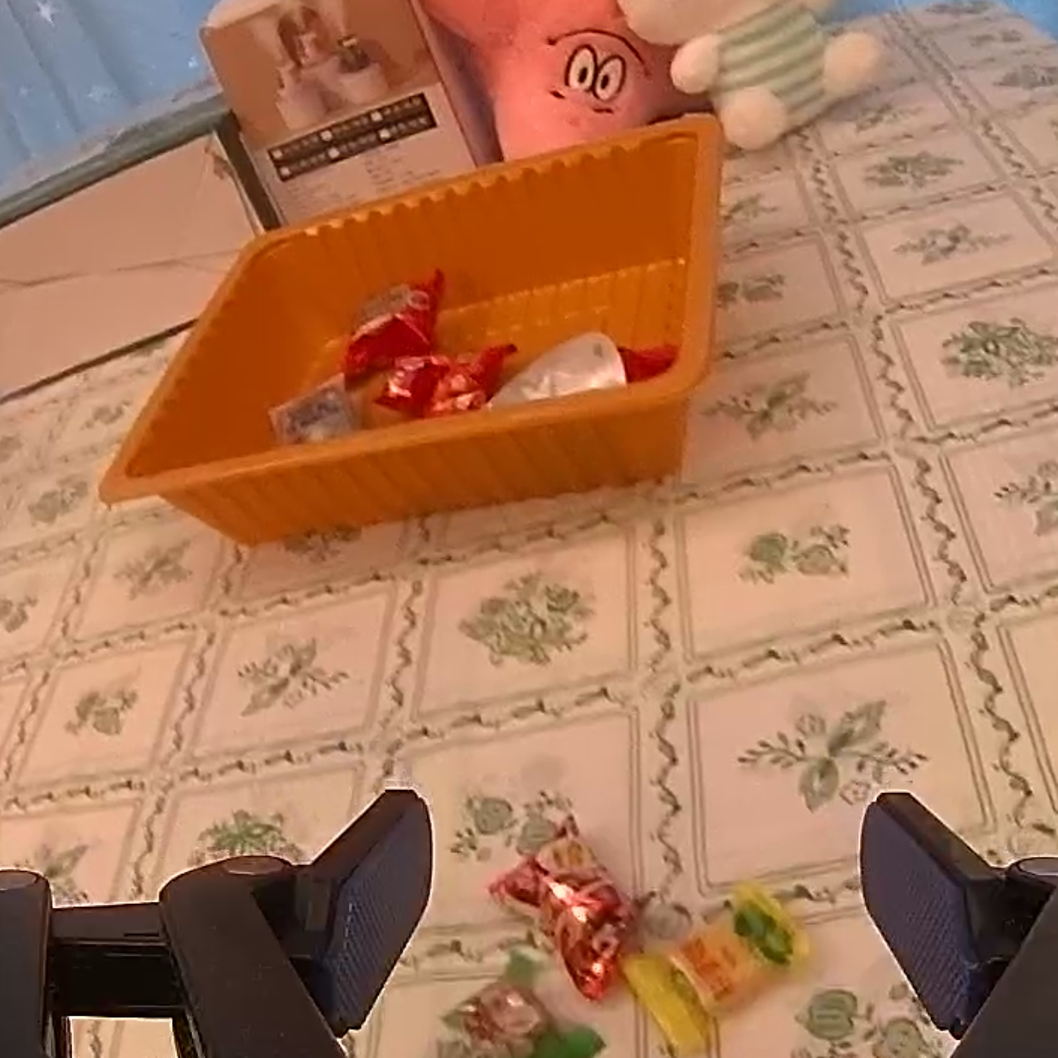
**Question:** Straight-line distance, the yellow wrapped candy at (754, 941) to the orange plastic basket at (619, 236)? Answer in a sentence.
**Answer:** A string stretched from the yellow wrapped candy at (754, 941) to the orange plastic basket at (619, 236) would measure 37.6 centimeters.

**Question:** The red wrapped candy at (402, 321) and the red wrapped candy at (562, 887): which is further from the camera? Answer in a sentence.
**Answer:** In terms of distance to the camera, between the red wrapped candy at (402, 321) and the red wrapped candy at (562, 887) the larger belongs to the red wrapped candy at (402, 321).

